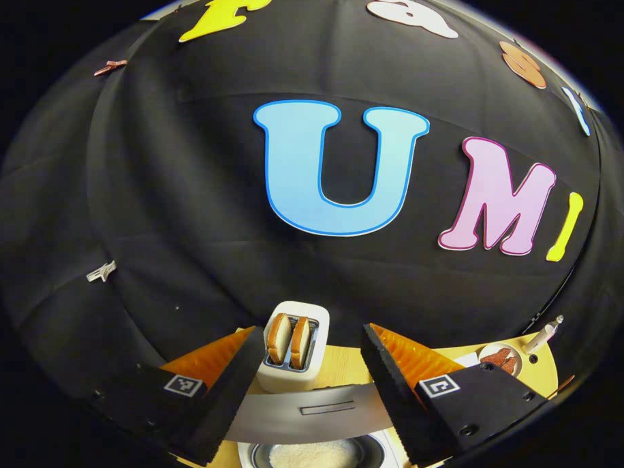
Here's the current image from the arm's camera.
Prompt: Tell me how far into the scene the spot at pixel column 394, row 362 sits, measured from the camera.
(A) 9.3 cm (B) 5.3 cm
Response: (A) 9.3 cm

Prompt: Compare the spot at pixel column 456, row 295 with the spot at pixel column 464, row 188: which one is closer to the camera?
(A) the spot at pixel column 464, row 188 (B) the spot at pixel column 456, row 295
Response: (A) the spot at pixel column 464, row 188

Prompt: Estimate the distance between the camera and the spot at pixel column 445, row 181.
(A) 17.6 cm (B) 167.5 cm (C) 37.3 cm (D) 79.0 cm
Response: (C) 37.3 cm

